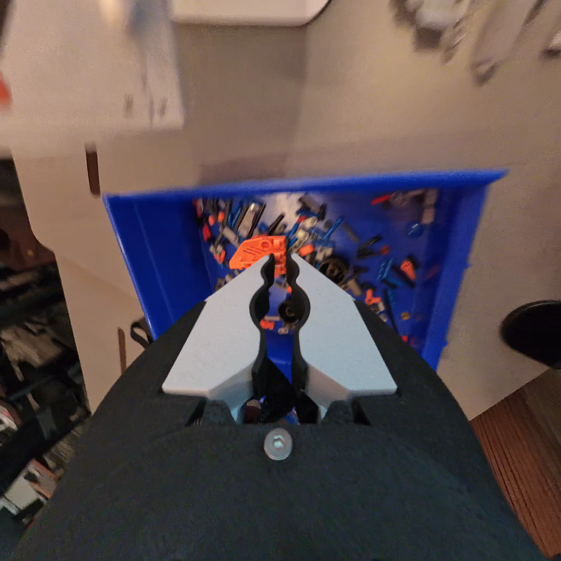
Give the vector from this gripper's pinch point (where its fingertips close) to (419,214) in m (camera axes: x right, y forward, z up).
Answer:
(0.126, 0.062, 0.045)

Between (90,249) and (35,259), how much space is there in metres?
1.840

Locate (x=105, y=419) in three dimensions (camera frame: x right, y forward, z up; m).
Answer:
(-0.042, 0.057, -0.034)

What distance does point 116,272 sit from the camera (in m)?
0.407

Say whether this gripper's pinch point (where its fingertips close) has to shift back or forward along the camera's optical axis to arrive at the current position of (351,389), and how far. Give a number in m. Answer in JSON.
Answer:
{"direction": "back", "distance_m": 0.088}

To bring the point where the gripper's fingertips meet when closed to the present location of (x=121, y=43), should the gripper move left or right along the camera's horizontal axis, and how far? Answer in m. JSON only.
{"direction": "left", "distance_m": 0.053}

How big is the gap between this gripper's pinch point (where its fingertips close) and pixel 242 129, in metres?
0.168

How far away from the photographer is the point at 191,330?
82 mm

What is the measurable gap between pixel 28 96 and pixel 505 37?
0.822 feet

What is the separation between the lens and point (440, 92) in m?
0.179

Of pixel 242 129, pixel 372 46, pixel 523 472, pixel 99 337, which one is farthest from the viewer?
pixel 99 337

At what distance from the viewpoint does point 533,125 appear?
6.70 inches

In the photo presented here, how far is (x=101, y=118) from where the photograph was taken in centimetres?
9.0

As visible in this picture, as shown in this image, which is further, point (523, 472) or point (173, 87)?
point (523, 472)

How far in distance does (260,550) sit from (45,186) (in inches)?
21.24

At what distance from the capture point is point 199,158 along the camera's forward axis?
26.8cm

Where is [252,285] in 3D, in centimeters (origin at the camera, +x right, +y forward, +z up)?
(-1.3, 10.4, -0.2)

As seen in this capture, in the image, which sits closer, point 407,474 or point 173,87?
point 407,474

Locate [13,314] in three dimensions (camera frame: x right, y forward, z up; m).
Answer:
(-0.654, 0.577, -0.083)

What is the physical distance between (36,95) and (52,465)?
6186 mm

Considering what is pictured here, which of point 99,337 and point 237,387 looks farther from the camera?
point 99,337

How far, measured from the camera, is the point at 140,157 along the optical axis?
0.963ft

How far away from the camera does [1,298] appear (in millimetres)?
1745

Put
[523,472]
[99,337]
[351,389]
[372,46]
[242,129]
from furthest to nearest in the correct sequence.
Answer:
[99,337] → [523,472] → [242,129] → [372,46] → [351,389]

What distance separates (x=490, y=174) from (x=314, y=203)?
14.7 centimetres

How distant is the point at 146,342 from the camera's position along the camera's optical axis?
467 millimetres

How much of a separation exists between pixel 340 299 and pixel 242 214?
204 millimetres
